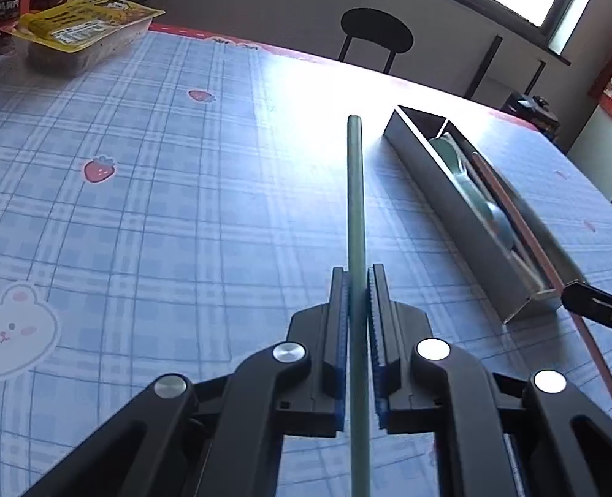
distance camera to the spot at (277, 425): 71 mm
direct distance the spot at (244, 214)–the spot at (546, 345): 260 mm
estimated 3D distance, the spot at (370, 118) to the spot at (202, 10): 942 mm
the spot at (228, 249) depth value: 239 mm
